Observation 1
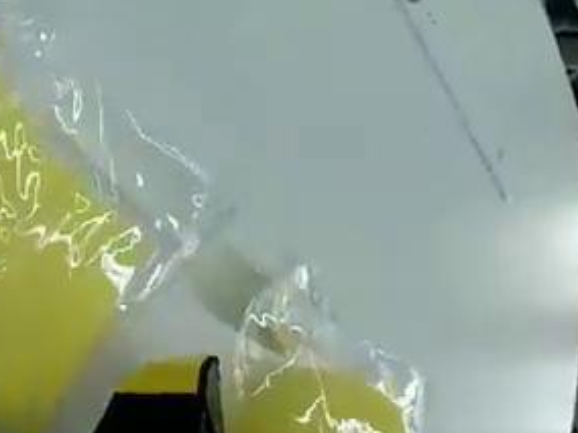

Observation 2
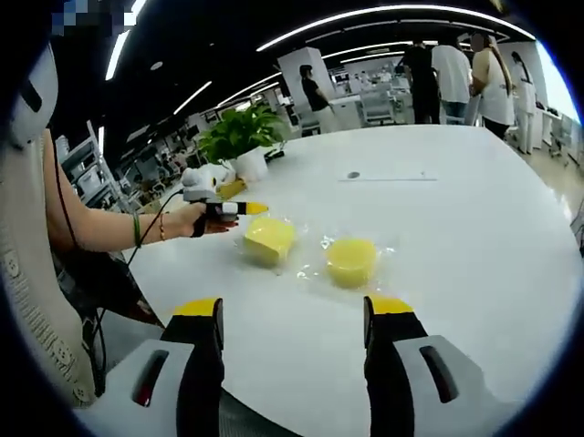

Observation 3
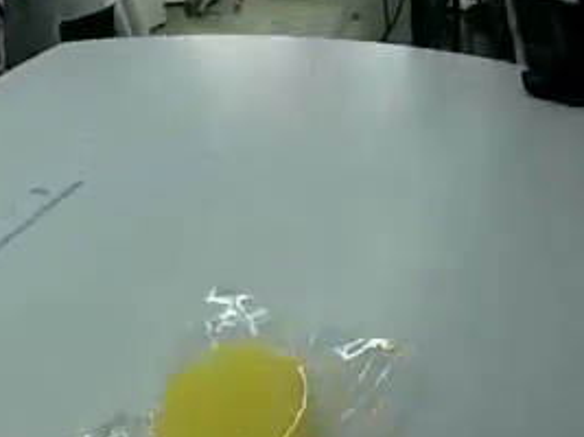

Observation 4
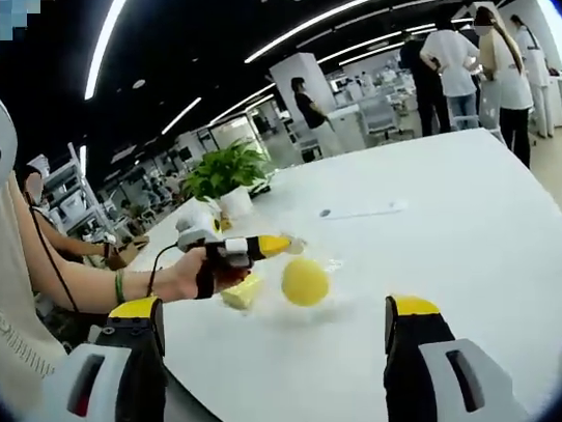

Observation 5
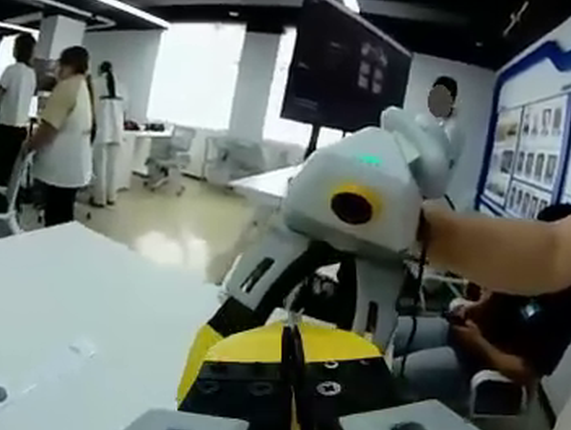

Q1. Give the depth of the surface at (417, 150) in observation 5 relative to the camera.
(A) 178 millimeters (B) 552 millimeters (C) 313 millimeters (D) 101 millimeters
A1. A

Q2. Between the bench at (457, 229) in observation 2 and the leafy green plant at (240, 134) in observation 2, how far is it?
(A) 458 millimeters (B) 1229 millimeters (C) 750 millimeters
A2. C

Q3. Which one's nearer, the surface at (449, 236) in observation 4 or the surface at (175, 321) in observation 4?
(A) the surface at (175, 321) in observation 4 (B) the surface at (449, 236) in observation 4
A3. B

